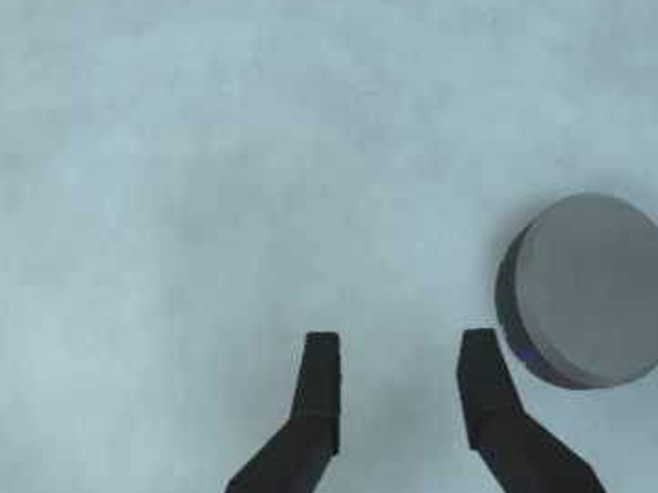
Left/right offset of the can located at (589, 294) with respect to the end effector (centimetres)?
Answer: 8.1 centimetres to the right
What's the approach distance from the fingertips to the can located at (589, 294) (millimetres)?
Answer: 51 millimetres
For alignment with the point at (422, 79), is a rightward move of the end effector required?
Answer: yes
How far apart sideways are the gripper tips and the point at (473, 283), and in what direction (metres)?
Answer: 0.040 metres to the right
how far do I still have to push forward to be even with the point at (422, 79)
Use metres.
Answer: 0.167 metres
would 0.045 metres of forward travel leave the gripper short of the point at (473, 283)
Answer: yes
